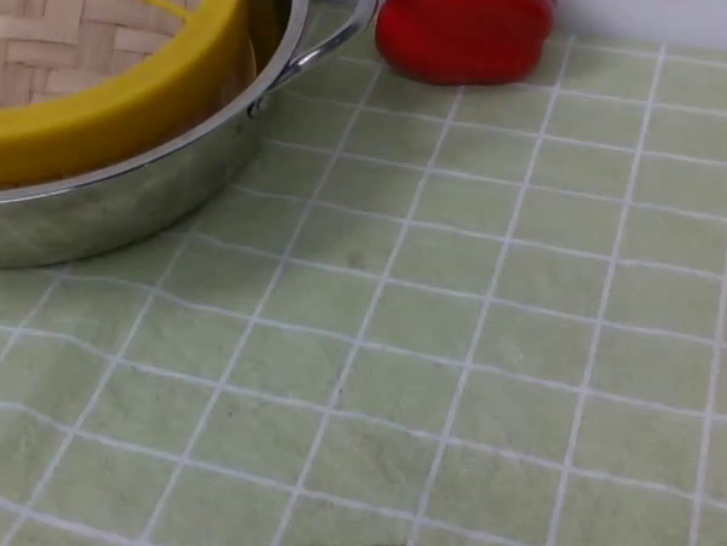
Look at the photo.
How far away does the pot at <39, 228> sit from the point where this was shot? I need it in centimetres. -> 46.3 cm
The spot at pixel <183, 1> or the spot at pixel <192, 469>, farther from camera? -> the spot at pixel <183, 1>
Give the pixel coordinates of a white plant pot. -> I'd need a view that shows the white plant pot, and this one doesn't.
